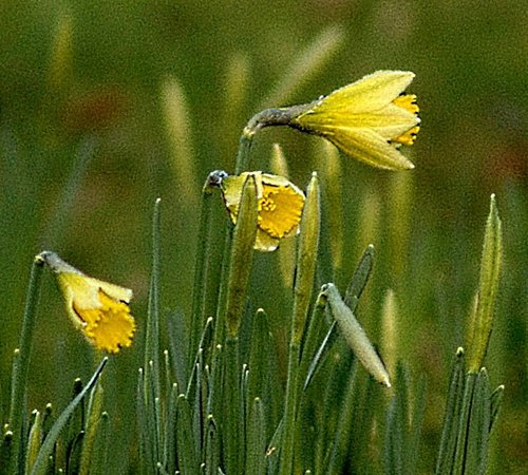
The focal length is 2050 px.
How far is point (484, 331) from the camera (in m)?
0.73
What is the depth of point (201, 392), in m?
0.77
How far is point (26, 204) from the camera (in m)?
0.99
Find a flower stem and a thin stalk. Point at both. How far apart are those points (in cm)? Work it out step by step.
Flower stem: at (24, 360), depth ~ 74.2 cm
Thin stalk: at (200, 270), depth ~ 76.1 cm
Gap across the image ~ 7.1 cm
Depth gap = 76.1 - 74.2 = 1.9 cm
Distance = sqrt(gap across the image**2 + depth gap**2) = sqrt(7.1**2 + 1.9**2) = 7.3 cm
